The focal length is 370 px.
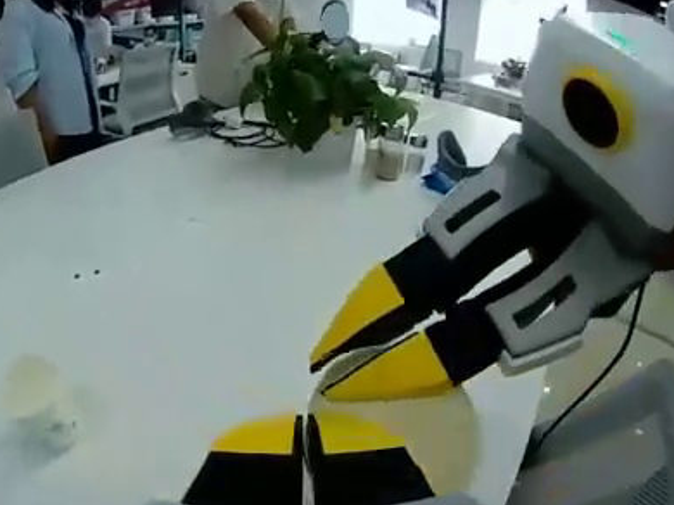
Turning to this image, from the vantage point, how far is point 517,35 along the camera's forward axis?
414.5cm

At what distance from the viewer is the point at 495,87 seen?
10.342ft

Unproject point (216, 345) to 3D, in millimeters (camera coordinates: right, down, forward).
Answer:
(-137, 108, 397)

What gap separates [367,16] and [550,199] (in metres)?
6.117

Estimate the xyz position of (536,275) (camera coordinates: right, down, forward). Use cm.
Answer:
(7.3, 0.9, 11.9)

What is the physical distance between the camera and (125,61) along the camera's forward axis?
5.652 feet

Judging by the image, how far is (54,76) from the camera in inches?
35.20

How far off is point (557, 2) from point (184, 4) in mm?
4906

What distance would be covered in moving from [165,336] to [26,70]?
1.148m

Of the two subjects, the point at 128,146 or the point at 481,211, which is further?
the point at 128,146

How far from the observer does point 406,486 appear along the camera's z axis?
65 mm

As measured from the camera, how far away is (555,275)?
11.5 centimetres

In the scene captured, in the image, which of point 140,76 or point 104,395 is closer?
point 104,395

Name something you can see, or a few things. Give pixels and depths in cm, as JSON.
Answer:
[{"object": "paper cup", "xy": [42, 402], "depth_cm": 21.3}, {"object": "white table", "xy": [173, 260], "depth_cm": 51.6}]

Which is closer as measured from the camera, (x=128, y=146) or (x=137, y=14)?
(x=128, y=146)

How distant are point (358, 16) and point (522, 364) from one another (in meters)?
6.258

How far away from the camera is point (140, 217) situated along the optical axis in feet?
1.987

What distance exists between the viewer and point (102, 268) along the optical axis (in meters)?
0.477
